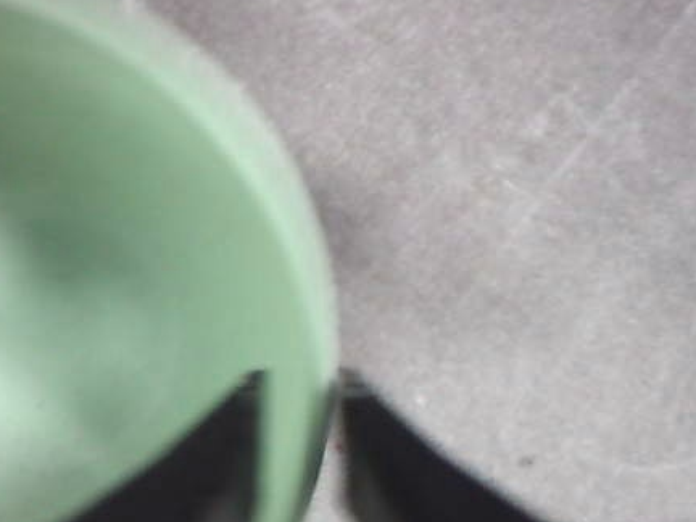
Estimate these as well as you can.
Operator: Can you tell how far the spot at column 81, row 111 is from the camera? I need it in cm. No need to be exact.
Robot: 17
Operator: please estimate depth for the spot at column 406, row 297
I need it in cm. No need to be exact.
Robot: 21
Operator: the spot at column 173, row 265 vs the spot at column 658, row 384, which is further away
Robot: spot at column 658, row 384
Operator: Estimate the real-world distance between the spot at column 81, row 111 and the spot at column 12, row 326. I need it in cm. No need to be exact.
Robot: 6
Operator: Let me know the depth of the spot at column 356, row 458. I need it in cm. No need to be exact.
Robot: 10
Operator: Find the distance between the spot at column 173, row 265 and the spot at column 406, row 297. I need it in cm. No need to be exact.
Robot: 7
